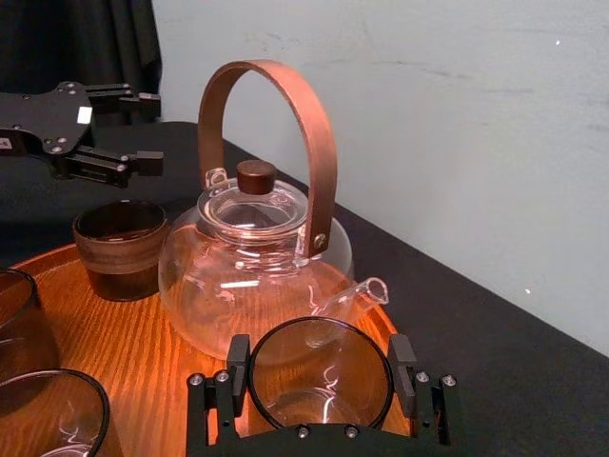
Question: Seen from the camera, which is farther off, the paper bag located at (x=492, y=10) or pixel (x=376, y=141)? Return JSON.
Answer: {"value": null}

Question: Are the camera and pixel (x=112, y=254) less than 400 mm apart? Return JSON.
Answer: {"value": true}

Question: Pixel (x=543, y=212) or the round orange-brown tray located at (x=144, y=347): which one is nearer the camera? Return JSON.
Answer: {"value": "round orange-brown tray located at (x=144, y=347)"}

